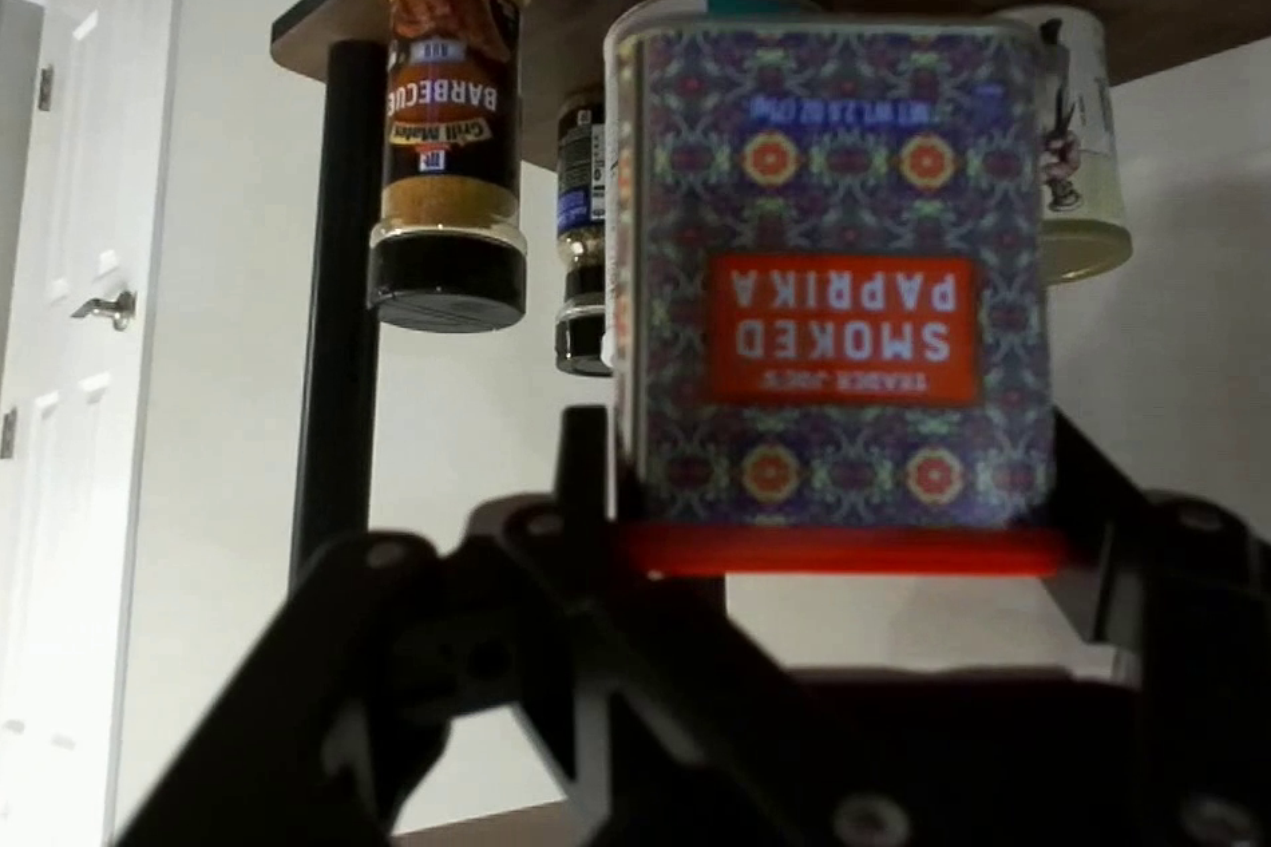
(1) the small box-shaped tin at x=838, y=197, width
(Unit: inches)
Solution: Around 2.4 in
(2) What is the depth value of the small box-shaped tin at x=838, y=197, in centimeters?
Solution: Around 13.9 cm
